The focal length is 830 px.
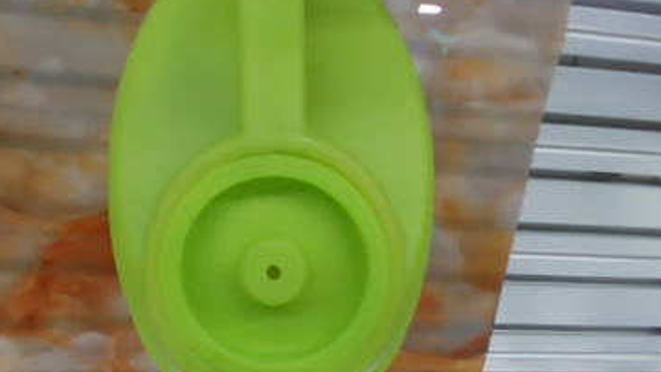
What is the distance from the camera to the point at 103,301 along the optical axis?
0.537 m

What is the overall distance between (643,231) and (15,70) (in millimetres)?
459

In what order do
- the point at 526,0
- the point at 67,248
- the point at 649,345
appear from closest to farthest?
1. the point at 67,248
2. the point at 526,0
3. the point at 649,345

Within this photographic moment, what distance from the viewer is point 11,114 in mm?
493

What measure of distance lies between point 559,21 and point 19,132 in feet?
1.176

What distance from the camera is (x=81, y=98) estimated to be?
1.645 ft

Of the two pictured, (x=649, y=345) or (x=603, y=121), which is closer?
(x=603, y=121)

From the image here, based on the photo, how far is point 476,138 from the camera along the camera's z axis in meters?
0.580

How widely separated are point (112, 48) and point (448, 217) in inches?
10.07

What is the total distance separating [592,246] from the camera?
629 mm

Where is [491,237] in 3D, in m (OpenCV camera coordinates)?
(0.115, 0.037, 0.604)

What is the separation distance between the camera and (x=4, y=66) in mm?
485

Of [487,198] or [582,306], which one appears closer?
[487,198]

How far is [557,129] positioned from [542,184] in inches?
1.58

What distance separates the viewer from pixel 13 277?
517 millimetres

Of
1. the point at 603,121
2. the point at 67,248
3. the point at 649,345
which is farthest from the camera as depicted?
the point at 649,345

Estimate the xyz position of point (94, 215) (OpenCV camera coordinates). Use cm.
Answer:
(-15.0, 1.9, 52.1)

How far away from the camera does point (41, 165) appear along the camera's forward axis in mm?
505

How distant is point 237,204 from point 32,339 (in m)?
0.386

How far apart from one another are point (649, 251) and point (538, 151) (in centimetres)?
13.0

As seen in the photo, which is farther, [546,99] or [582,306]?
[582,306]

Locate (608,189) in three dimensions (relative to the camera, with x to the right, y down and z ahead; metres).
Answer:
(0.202, 0.003, 0.620)

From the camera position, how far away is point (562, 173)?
0.606 m
